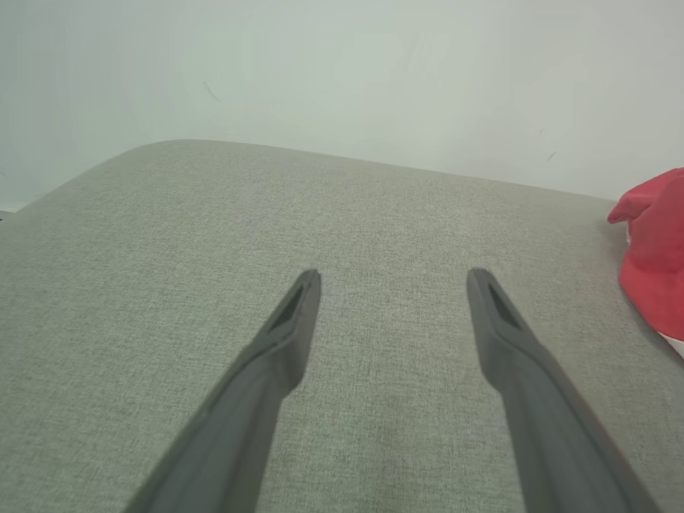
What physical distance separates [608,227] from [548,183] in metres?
0.301

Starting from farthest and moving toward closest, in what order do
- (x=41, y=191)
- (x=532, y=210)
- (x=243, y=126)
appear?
(x=41, y=191) → (x=243, y=126) → (x=532, y=210)

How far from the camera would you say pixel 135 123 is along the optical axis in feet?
2.232

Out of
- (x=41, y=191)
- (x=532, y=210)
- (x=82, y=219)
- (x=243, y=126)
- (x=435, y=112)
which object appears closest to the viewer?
(x=82, y=219)

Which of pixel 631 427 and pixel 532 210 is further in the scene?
pixel 532 210

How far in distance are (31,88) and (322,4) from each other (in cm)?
52.9

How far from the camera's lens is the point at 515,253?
0.920 feet

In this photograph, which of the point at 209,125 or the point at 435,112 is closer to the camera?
the point at 435,112

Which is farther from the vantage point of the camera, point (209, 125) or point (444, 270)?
point (209, 125)

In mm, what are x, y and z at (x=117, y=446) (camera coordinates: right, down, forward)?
(-100, 86, 169)

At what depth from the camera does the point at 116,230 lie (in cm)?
29.8

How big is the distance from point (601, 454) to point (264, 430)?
0.061m

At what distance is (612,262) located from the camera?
27.9 centimetres

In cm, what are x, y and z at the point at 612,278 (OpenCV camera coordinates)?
(21.7, 1.7, 26.2)

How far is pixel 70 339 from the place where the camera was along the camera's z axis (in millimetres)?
212

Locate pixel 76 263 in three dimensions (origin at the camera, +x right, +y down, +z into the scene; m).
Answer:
(-0.179, 0.005, 0.265)

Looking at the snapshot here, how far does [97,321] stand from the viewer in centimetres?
22.2

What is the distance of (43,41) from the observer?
63.1 centimetres

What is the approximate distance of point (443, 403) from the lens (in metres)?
0.181

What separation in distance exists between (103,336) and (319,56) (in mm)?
513

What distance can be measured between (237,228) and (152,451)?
171 mm

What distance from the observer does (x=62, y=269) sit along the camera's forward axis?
10.26 inches

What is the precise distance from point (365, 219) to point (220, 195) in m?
0.135
